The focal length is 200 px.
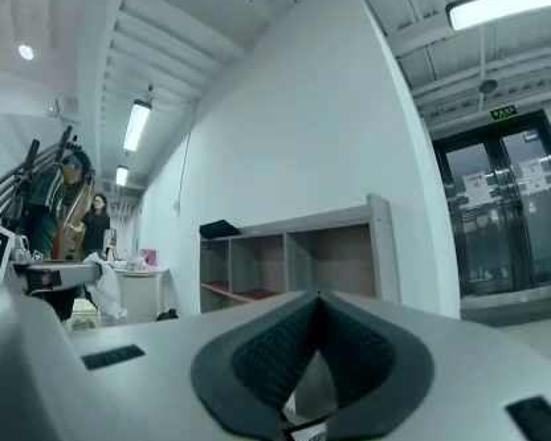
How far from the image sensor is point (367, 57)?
516mm

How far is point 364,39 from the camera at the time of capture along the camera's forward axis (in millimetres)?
522

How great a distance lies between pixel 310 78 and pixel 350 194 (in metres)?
0.57

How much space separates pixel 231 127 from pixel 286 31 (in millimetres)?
732

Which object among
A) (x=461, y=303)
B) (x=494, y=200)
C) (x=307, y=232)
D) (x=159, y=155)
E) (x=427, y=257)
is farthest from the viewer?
(x=159, y=155)

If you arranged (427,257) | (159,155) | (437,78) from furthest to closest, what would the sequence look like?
(159,155) → (437,78) → (427,257)

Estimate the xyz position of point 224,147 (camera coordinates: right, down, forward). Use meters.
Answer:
(-0.341, -0.459, 1.240)

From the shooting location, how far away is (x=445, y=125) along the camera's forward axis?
178.2cm

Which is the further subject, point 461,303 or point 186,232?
point 461,303

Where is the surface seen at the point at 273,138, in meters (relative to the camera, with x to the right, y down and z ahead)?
(-0.018, -0.369, 0.857)

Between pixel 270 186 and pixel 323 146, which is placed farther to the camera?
pixel 270 186

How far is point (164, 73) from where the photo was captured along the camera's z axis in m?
1.65

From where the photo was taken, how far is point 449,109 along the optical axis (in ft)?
5.60

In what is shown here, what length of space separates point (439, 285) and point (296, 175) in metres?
0.57

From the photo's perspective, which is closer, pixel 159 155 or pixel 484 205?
pixel 484 205

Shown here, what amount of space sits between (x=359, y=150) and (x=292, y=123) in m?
0.36

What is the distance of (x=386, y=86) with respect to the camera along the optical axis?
1.532ft

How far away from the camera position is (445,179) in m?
2.16

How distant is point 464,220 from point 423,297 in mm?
2725

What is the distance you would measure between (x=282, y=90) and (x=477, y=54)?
80.89 inches

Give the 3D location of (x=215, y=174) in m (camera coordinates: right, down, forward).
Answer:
(-0.400, -0.294, 1.287)

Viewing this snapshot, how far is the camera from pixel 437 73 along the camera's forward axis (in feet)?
4.11

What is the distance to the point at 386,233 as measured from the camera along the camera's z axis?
396 millimetres
